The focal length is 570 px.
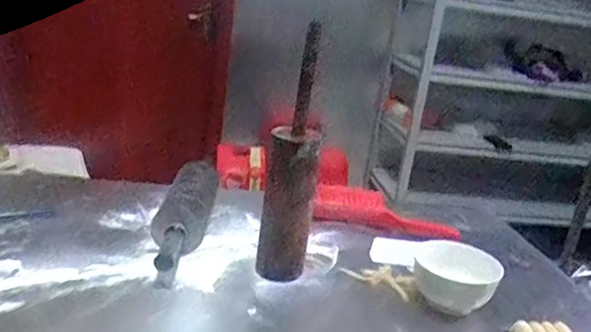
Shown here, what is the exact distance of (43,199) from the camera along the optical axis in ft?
3.575

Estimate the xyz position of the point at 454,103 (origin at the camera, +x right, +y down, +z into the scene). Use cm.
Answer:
(74.6, -29.4, 269.2)

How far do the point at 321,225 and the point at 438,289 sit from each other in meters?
0.393

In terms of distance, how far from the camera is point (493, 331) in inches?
34.15

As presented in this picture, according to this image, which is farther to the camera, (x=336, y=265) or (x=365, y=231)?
(x=365, y=231)

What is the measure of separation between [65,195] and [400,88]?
2016mm

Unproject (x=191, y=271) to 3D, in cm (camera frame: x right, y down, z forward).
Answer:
(-16.6, 16.8, 91.4)

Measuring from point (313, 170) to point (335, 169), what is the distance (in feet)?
6.191

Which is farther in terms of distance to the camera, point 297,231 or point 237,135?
point 237,135

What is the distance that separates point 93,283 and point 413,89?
7.113ft

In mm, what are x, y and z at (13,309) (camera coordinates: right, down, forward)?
(-376, 191, 762)

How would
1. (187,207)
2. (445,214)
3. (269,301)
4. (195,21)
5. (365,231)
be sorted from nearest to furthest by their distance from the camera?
1. (269,301)
2. (187,207)
3. (365,231)
4. (445,214)
5. (195,21)

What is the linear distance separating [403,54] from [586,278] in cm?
126.9

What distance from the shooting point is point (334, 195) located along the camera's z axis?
1.214 metres

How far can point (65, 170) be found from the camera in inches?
69.91

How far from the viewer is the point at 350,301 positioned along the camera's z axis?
88.9 cm

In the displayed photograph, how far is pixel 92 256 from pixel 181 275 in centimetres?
15.5

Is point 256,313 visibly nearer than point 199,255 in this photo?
Yes

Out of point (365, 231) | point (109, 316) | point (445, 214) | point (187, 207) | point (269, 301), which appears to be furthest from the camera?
point (445, 214)

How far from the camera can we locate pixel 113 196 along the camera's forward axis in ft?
3.855

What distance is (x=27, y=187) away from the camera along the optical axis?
1.118m

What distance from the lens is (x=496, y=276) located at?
0.920 metres

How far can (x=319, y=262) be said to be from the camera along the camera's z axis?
1.021 m
